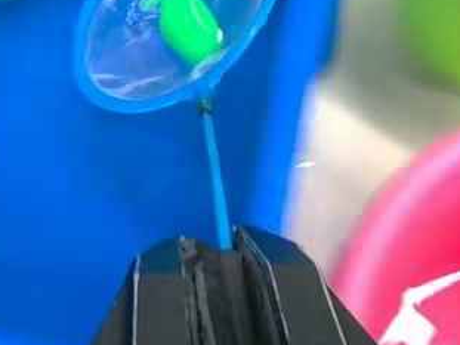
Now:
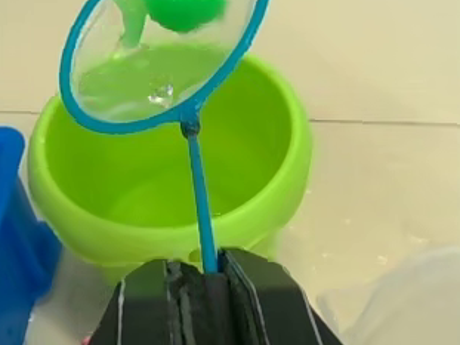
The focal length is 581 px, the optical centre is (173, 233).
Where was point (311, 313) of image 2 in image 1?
on the gripper
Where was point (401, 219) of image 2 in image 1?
out of view
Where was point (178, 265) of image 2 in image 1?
on the gripper
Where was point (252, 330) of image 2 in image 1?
on the gripper
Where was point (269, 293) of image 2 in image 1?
on the gripper
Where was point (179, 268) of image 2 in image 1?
on the gripper
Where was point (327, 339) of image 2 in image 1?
on the gripper
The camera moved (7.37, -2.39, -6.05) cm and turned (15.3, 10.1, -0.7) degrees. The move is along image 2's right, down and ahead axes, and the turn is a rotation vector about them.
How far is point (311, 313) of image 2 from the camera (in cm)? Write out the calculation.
Same point in image 1: it moves with the camera, so can't triangulate
Depth: about 7.0 cm
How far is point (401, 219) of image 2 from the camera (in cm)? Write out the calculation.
Same point in image 1: out of view, so can't triangulate
Depth: about 29.6 cm
